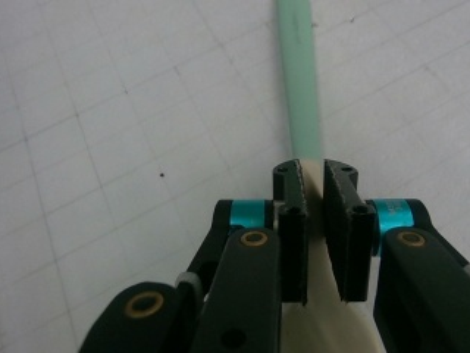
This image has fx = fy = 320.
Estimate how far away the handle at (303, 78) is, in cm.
14.0
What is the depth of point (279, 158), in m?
0.123
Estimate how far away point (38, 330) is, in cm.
10.9
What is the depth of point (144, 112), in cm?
13.9
